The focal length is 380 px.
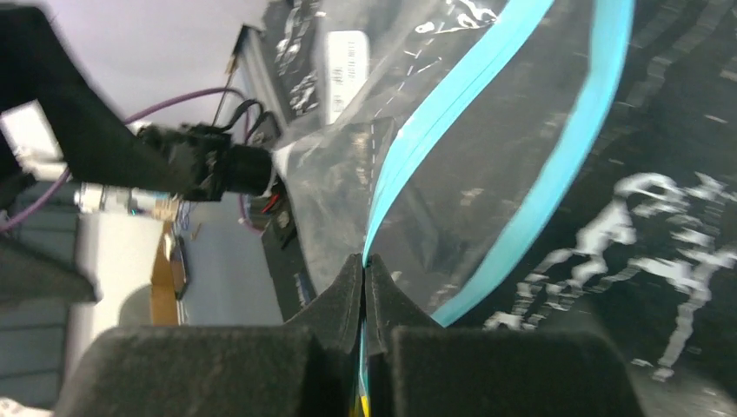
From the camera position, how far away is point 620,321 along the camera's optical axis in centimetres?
17.6

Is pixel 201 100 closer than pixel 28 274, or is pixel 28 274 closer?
pixel 28 274

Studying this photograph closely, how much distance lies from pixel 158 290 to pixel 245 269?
0.952 meters

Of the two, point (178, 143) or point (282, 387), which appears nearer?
point (282, 387)

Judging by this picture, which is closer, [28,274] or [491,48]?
[28,274]

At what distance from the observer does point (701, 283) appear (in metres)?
0.155

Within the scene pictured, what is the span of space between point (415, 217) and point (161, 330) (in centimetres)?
26.0

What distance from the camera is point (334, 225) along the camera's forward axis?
37.0 cm

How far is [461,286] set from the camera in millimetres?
249

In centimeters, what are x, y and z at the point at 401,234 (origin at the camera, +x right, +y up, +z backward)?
(2.5, -1.7, -29.9)

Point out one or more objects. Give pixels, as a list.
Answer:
- zipper (452, 104)

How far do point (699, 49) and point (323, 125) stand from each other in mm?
305

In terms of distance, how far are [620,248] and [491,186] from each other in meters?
0.081

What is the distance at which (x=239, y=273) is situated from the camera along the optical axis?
56.4 centimetres

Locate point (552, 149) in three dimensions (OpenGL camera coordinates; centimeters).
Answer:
(10.3, 3.5, -21.0)

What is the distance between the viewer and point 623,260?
178 millimetres

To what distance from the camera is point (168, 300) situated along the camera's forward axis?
1295mm

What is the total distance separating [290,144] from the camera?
0.445 m
